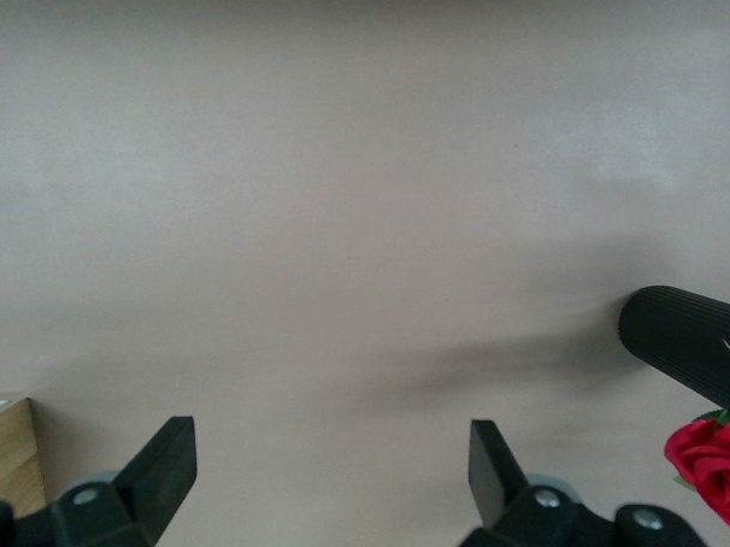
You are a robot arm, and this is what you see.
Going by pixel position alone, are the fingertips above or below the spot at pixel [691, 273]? In the photo, the fingertips are below the spot at pixel [691, 273].
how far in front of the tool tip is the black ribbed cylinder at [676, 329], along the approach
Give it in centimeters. 30.1 centimeters along the approach axis.
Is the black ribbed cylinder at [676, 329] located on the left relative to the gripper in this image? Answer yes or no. no
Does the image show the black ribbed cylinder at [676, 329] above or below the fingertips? In the image, the black ribbed cylinder at [676, 329] is above the fingertips.
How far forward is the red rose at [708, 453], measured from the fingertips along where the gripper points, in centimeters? 7.0 centimeters or so.
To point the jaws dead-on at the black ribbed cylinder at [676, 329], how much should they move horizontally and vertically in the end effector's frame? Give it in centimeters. You'd move 32.8 centimeters to the right and 4.7 centimeters down.
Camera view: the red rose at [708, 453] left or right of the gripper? Right, as far as I can tell.
